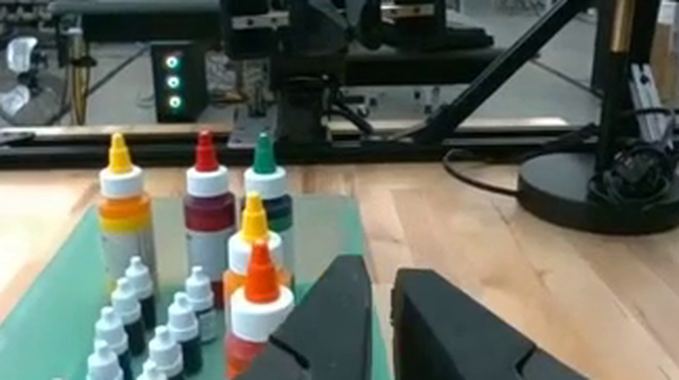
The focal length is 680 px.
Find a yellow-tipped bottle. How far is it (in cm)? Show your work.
Position in the image: (125, 204)
Opposite edges: (116, 135), (129, 264)
Span in pixels = √((129 − 116)² + (264 − 135)²) = 130 px
Actual span ≈ 9.2 cm
Distance from the camera = focal length × actual span / span in pixels = 680 × 9.2 / 130 = 48.1 cm
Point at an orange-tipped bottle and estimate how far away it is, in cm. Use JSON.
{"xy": [261, 301], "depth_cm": 33.5}
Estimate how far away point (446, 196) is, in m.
0.731
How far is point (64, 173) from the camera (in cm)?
80.7
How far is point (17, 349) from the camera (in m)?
0.457
